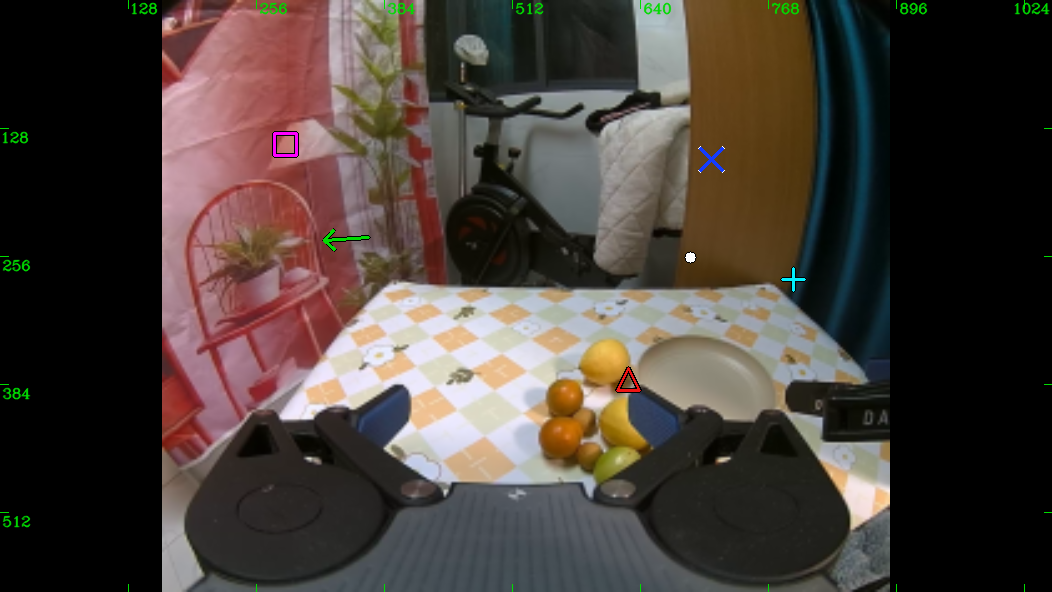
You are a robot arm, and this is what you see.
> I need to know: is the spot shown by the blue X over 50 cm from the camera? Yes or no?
yes
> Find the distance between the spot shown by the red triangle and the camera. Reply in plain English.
The depth is 42 cm.
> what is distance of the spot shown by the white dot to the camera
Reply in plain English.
Depth: 76 cm.
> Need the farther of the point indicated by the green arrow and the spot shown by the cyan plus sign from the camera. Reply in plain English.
I'd go with the point indicated by the green arrow.
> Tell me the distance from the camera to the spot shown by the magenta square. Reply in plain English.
66 cm from the camera.
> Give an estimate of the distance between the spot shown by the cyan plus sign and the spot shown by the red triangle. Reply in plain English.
I get 57 cm.
